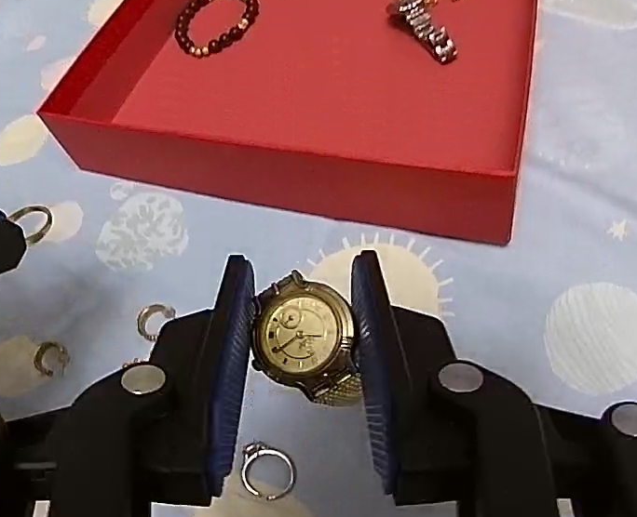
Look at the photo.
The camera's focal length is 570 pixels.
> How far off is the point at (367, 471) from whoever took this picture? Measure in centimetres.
Around 20.4 centimetres.
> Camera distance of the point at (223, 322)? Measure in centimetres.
Around 9.8 centimetres.
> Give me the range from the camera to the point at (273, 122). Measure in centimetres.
Around 29.8 centimetres.
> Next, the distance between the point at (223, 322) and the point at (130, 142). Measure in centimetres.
Around 19.0 centimetres.
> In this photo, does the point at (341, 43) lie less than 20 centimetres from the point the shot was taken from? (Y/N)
N.
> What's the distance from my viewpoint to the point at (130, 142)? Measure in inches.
Around 10.2 inches.
